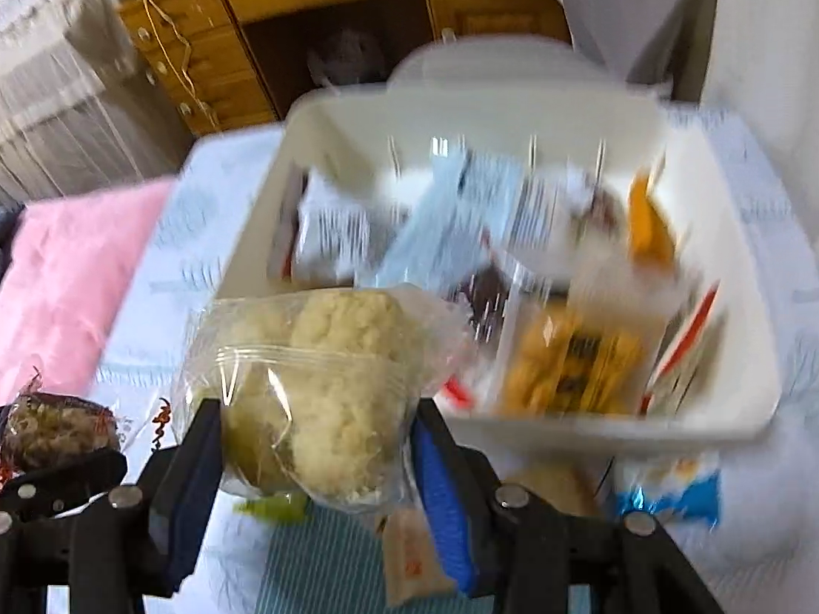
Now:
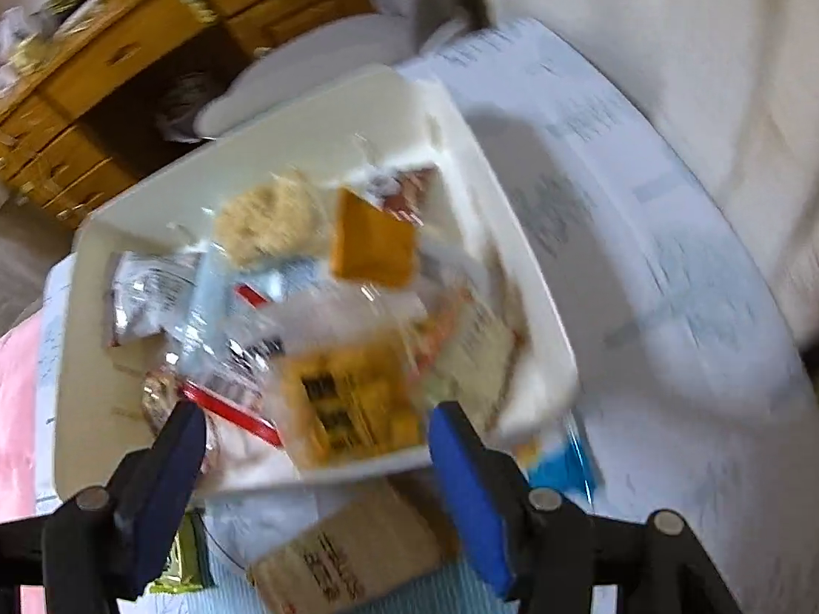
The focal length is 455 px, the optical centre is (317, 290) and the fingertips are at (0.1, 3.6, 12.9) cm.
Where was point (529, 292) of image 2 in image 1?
[734, 338]
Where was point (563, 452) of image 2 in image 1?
[707, 480]
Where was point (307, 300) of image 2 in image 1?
[595, 262]
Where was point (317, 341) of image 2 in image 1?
[601, 304]
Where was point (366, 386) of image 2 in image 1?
[621, 363]
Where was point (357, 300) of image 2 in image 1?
[639, 281]
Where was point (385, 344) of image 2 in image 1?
[652, 332]
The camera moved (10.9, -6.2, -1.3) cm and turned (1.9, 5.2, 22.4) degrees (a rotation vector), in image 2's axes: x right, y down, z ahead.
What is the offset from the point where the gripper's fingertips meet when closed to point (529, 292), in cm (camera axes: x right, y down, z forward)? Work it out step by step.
Match in image 1: (734, 338)
Lens distortion: too large to triangulate
Estimated depth ≈ 20.3 cm
Right of the camera ≈ 10.3 cm
Down from the camera ≈ 0.1 cm
Offset = (right, down, depth) − fingertips = (10.3, 0.1, 20.3) − (0.1, 3.6, 12.9) = (10.2, -3.5, 7.4) cm
Between the fingers? no
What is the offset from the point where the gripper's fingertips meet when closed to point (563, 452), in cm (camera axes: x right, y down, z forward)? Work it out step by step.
Match in image 1: (707, 480)
Lens distortion: too large to triangulate
Estimated depth ≈ 21.0 cm
Right of the camera ≈ 13.4 cm
Down from the camera ≈ 8.8 cm
Offset = (right, down, depth) − fingertips = (13.4, 8.8, 21.0) − (0.1, 3.6, 12.9) = (13.3, 5.2, 8.1) cm
Between the fingers? no
